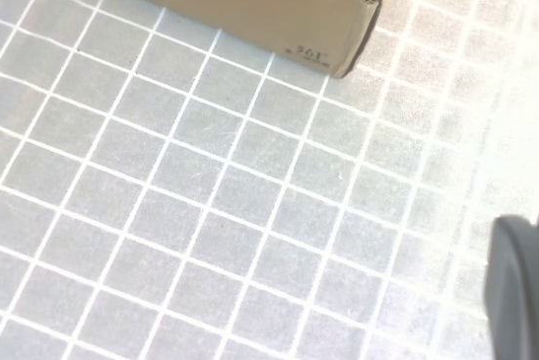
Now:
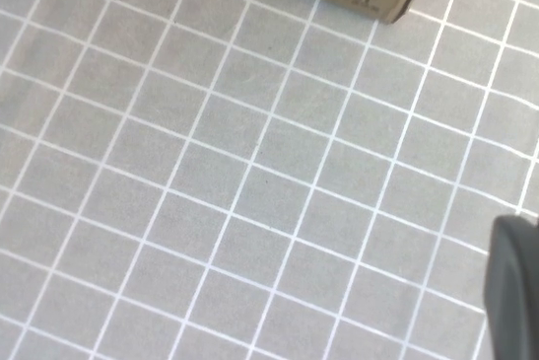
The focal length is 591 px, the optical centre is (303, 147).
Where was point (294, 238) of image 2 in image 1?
[248, 281]
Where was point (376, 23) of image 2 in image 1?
[328, 77]
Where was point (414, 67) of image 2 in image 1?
[362, 118]
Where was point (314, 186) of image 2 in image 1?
[268, 231]
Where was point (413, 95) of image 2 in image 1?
[361, 144]
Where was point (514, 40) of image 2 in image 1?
[454, 95]
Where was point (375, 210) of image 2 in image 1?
[326, 253]
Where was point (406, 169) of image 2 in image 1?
[355, 214]
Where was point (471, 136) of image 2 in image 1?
[415, 183]
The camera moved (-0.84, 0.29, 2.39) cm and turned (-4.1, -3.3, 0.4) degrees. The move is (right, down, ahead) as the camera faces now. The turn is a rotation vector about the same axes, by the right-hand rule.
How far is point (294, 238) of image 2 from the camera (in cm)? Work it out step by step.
Same point in image 1: (248, 281)
Lens distortion: small
Without the rotation = (248, 281) rotated by (4.1, 3.3, -0.4) degrees = (283, 237)
Parallax in x = 283 − 294 = -11 px
Pixels from centre = 283 − 303 = -20 px
Depth = (focal length × move right − pixels from centre × move ahead) ÷ parallax = (591 × (-0.84) − (-20) × 2.39) ÷ (-11) = (-496.44 − (-47.8)) ÷ (-11) = -448.64 ÷ (-11) = 40.8 cm
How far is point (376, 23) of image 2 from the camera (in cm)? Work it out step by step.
Same point in image 1: (328, 77)
Lens distortion: small
Without the rotation = (328, 77) rotated by (4.1, 3.3, -0.4) degrees = (362, 33)
Parallax in x = 362 − 376 = -14 px
Pixels from centre = 362 − 303 = 59 px
Depth = (focal length × move right − pixels from centre × move ahead) ÷ parallax = (591 × (-0.84) − 59 × 2.39) ÷ (-14) = (-496.44 − 141.01) ÷ (-14) = -637.45 ÷ (-14) = 45.5 cm
